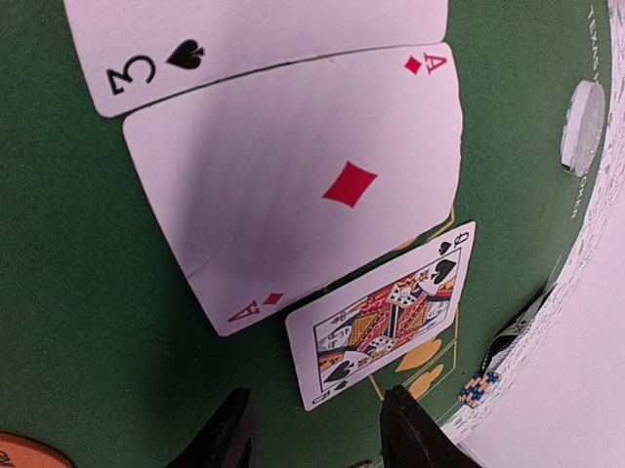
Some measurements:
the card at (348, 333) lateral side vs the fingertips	Right.
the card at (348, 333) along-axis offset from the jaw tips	0.024 metres.
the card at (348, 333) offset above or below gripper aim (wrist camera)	Up 0.008 metres.
